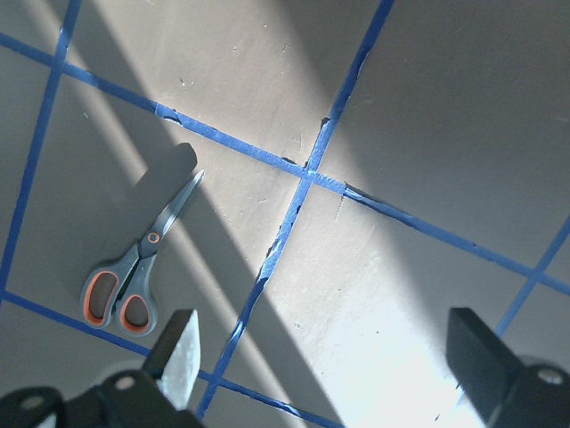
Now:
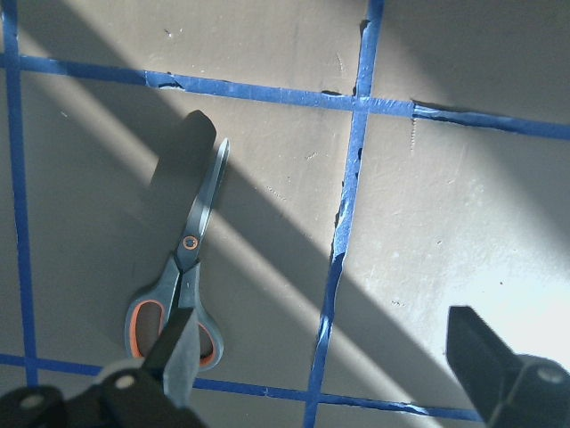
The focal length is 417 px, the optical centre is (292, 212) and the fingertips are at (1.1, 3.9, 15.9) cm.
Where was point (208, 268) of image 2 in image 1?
[161, 260]
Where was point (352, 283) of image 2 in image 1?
[267, 302]
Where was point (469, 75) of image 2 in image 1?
[390, 178]
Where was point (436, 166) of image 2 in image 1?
[351, 234]
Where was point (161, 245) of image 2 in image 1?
[130, 232]
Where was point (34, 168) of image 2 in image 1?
[49, 147]
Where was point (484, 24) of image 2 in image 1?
[410, 146]
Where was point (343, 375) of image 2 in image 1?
[242, 369]
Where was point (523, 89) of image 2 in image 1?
[425, 199]
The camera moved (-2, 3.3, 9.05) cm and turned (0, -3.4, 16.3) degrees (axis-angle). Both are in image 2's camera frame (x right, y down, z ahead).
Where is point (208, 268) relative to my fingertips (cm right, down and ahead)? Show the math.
In image 1: (161, 260)
Lens distortion: small
With the camera's turn undone = (161, 260) rotated by (0, 3.4, -16.3) degrees = (206, 290)
Parallax in y = 290 - 268 = 22 px
Pixels from centre = 290 - 212 = 78 px
Depth = (focal length · move down - pixels from centre · move ahead) / parallax = (417 · 3.3 - 78 · 9.05) / 22 = (1376.1 - 705.9) / 22 = 670.2 / 22 = 30.5 cm
Right of the camera = (x - centre x) · depth / focal length = (208 - 292) · 30.5 / 417 = -6.1 cm
Down from the camera = (y - centre y) · depth / focal length = (268 - 212) · 30.5 / 417 = 4.1 cm
From the fingertips = (right, down, depth) - fingertips = (-6.1, 4.1, 30.5) - (1.1, 3.9, 15.9) = (-7.2, 0.2, 14.6) cm
Would closing now pinch that exact spot? no
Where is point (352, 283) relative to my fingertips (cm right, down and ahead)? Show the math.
In image 1: (267, 302)
Lens distortion: small
With the camera's turn undone = (267, 302) rotated by (0, 3.4, -16.3) degrees = (318, 302)
Parallax in x = 318 - 352 = -34 px
Pixels from centre = 318 - 292 = 26 px
Depth = (focal length · move right - pixels from centre · move ahead) / parallax = (417 · (-2) - 26 · 9.05) / (-34) = (-834 - 235.3) / (-34) = -1069.3 / (-34) = 31.4 cm
Right of the camera = (x - centre x) · depth / focal length = (352 - 292) · 31.4 / 417 = 4.5 cm
Down from the camera = (y - centre y) · depth / focal length = (283 - 212) · 31.4 / 417 = 5.3 cm
From the fingertips = (right, down, depth) - fingertips = (4.5, 5.3, 31.4) - (1.1, 3.9, 15.9) = (3.4, 1.4, 15.5) cm
Would closing now pinch that exact spot? no
